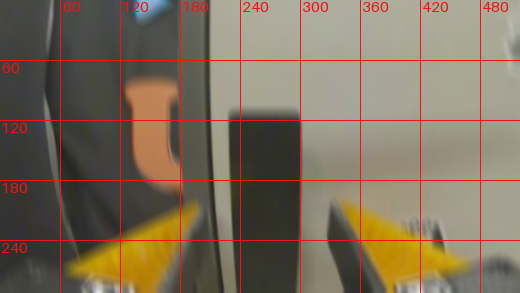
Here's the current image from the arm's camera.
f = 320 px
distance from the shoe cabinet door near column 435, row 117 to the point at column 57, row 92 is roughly 1166 mm
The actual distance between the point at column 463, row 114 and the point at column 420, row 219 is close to 74 mm.
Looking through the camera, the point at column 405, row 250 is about 104 mm away.
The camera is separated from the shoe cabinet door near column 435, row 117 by 159 mm.
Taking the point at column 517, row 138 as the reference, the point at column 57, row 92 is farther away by 825 mm.
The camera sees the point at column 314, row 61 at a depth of 168 mm.
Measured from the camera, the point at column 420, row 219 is 173 mm away.
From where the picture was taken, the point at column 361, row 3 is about 155 mm away.
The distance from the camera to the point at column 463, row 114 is 155 mm.
